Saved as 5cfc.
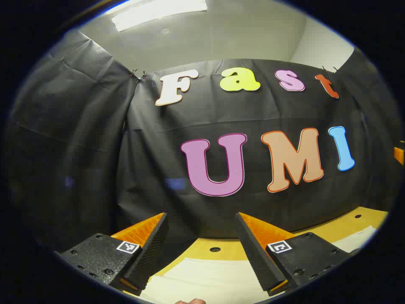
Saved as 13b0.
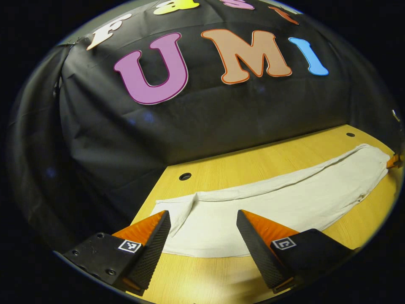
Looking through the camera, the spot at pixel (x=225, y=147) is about 0.580 m away.
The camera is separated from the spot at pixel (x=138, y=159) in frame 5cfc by 0.698 m.
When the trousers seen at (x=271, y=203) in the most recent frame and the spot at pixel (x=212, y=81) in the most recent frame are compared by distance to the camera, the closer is the trousers seen at (x=271, y=203) in the most recent frame.
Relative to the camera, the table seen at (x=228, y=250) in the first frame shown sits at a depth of 0.475 m.
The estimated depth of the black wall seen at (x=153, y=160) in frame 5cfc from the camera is 0.683 m.
